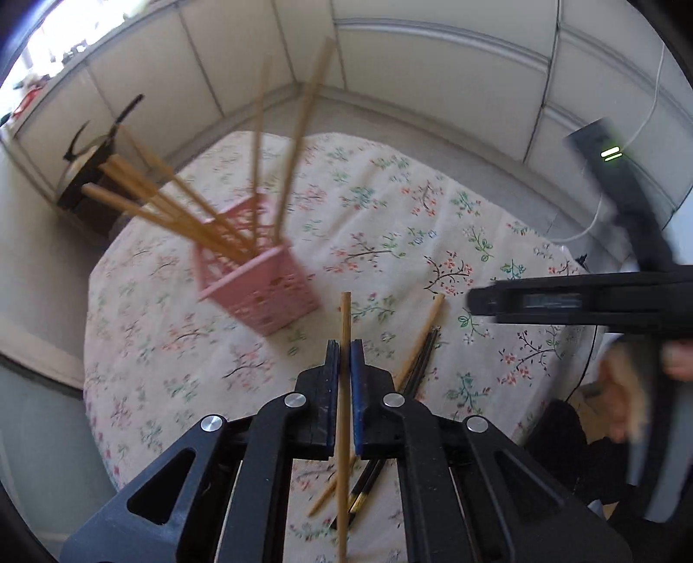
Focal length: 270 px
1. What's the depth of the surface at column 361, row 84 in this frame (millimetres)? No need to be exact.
around 808 mm
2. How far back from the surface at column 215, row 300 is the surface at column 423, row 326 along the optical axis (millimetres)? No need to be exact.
around 59 mm
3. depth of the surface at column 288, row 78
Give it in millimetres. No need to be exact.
around 1017 mm
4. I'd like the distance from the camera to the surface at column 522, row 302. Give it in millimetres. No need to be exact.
around 107 mm
